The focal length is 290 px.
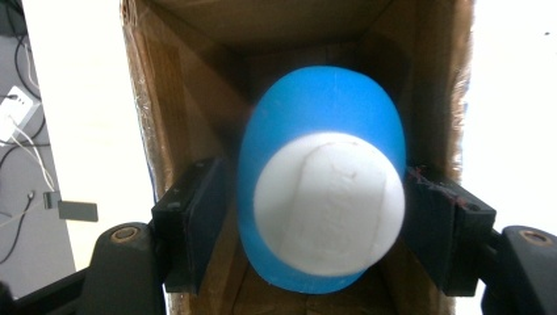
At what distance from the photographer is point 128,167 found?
303mm

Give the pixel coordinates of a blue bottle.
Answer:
(322, 150)

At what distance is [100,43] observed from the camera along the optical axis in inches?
10.90

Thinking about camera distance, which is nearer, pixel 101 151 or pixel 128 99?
pixel 128 99

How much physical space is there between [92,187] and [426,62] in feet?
1.133

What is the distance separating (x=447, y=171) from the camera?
0.253ft

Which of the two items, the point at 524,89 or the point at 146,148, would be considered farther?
the point at 524,89

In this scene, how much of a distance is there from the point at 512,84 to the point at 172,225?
278mm

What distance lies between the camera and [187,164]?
9.8 cm

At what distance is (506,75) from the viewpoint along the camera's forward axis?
22.8 cm

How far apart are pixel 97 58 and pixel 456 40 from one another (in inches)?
12.29

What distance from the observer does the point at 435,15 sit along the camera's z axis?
9.4cm

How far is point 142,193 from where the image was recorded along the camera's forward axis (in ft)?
1.006

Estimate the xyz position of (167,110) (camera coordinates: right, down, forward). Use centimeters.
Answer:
(-4.1, -1.8, 10.6)

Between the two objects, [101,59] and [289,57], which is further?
[101,59]

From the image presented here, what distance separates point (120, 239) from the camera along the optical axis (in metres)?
0.065

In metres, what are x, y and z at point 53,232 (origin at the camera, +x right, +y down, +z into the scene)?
(-0.923, 0.306, 1.155)

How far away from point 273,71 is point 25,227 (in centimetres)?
143.1
